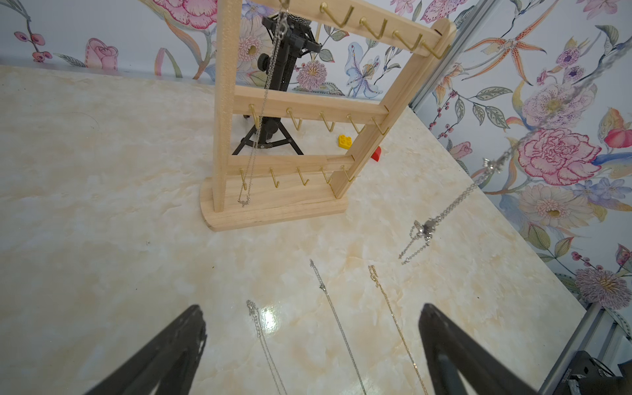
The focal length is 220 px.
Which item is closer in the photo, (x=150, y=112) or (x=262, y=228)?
(x=262, y=228)

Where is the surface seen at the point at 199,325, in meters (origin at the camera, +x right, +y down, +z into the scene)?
(-0.047, 0.052, 0.093)

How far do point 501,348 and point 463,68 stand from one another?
2.467ft

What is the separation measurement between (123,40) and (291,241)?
1.521ft

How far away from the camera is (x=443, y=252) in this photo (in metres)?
0.45

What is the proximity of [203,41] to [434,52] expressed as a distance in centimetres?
44.7

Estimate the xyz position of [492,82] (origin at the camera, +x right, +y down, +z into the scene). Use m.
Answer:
(0.548, -0.313, 0.675)

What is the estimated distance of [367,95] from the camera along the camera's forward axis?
0.77 m

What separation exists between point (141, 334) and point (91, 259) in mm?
99

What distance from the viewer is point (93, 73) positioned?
1.337 ft

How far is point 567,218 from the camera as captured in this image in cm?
57.1

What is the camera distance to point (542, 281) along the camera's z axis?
20.02 inches

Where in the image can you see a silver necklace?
[424,228]

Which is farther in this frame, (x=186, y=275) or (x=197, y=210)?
(x=197, y=210)

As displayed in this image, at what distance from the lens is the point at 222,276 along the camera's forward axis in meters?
0.28

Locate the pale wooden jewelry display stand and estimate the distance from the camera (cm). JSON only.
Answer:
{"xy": [273, 212], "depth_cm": 34.9}

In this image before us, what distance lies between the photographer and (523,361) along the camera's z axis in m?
0.37

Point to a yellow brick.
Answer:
[345,142]

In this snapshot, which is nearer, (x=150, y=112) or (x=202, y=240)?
(x=202, y=240)

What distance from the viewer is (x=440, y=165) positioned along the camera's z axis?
0.65 meters
